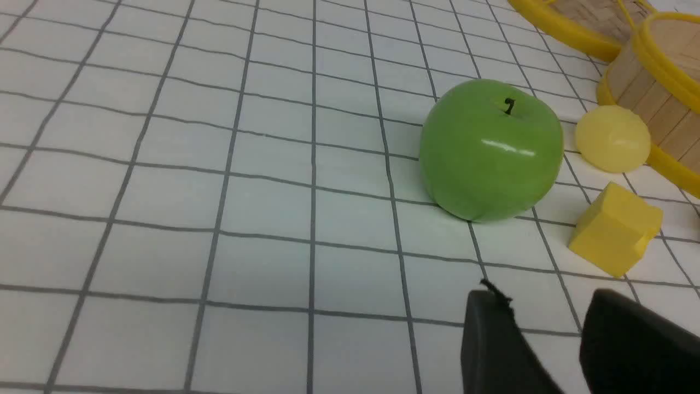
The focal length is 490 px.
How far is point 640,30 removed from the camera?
1.339 ft

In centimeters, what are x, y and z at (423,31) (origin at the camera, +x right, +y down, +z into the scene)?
(6.3, -15.4, 44.4)

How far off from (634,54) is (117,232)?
1.327 feet

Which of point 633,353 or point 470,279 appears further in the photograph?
point 470,279

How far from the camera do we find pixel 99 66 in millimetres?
299

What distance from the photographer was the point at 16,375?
6.85 inches

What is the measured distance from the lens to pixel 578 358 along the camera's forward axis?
0.375 ft

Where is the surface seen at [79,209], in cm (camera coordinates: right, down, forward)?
(-12.5, 0.3, 22.7)

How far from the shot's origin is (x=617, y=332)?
0.329 feet

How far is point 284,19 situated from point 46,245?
25.8cm

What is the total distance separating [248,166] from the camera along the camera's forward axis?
10.79 inches

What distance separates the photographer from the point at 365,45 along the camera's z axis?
1.315 ft

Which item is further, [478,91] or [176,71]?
[176,71]

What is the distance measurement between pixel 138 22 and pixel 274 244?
205mm

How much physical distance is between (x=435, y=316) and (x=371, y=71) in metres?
0.209

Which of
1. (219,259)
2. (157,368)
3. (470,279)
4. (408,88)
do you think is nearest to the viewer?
(157,368)

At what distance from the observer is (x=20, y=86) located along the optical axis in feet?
0.890

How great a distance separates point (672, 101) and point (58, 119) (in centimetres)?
40.7

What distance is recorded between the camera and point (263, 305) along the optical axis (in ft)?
0.714

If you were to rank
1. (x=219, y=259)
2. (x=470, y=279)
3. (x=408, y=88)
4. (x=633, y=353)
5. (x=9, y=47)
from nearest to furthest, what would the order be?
(x=633, y=353) < (x=219, y=259) < (x=470, y=279) < (x=9, y=47) < (x=408, y=88)

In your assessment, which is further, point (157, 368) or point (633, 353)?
point (157, 368)

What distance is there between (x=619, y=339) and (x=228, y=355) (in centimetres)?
14.7

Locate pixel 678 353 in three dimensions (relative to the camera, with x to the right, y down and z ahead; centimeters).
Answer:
(5.9, 2.7, 9.0)
